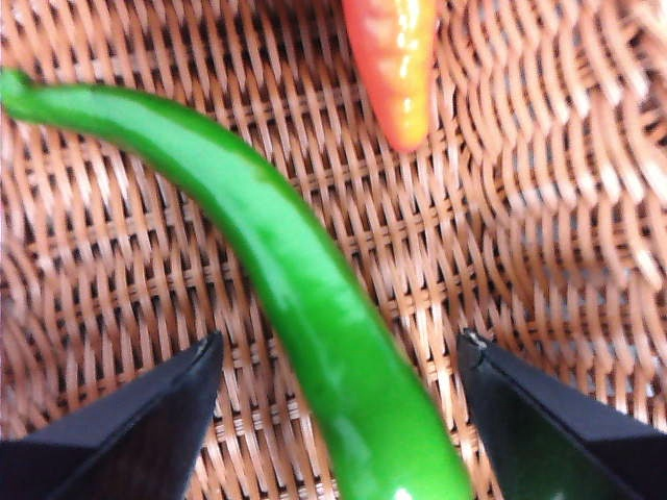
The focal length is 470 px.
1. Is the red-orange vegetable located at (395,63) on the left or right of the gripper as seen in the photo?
Should be right.
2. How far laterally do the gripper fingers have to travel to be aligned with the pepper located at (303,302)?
Around 0.009 m to the left.
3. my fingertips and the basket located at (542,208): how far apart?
Something like 0.071 m.
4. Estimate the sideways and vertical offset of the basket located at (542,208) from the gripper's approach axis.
Go 0.059 m to the right and 0.034 m up.
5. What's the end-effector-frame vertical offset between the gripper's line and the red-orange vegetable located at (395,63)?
A correction of 0.074 m up.
